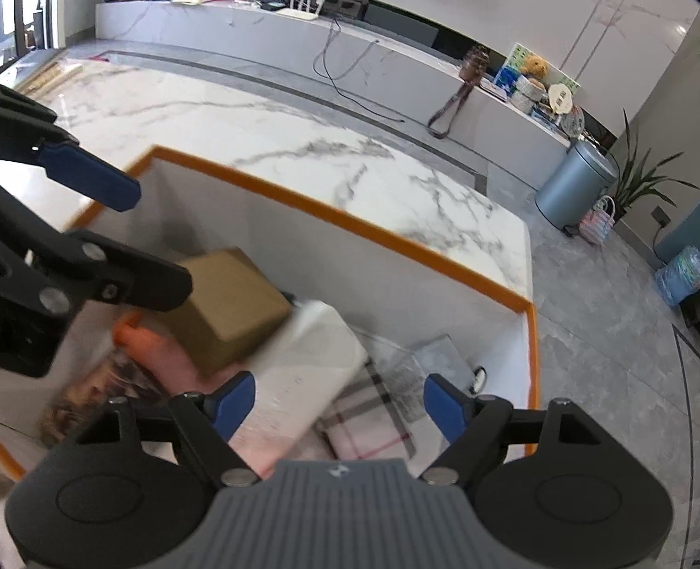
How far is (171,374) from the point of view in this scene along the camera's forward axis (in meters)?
0.19

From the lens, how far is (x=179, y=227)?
0.838 ft

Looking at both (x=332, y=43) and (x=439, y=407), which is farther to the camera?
(x=332, y=43)

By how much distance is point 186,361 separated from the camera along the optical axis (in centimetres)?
19.5

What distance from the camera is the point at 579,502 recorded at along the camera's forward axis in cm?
4.0

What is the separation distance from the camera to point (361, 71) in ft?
4.57

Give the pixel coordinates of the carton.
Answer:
(346, 217)

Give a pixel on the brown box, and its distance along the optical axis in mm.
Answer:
(226,304), 180 mm

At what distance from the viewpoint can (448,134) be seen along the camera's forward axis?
4.897 ft

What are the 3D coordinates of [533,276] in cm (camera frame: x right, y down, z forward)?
(65.6, -3.5, 110.3)

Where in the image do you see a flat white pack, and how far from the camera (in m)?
(292, 374), 0.191 m

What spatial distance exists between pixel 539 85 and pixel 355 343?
166.2 centimetres

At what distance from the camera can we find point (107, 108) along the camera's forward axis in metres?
0.39

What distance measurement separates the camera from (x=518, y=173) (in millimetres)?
1488

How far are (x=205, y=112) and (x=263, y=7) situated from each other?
1.48 metres

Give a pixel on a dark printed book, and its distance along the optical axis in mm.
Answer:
(94, 391), 162 mm

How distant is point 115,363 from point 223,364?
8.7 cm

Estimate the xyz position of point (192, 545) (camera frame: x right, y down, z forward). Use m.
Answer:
(-0.021, 0.034, 0.032)

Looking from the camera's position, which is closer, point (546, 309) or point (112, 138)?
point (112, 138)

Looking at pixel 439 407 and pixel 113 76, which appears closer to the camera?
pixel 439 407

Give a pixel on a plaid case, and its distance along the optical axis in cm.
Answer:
[369, 424], 22.8 cm

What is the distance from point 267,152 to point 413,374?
1.069 ft
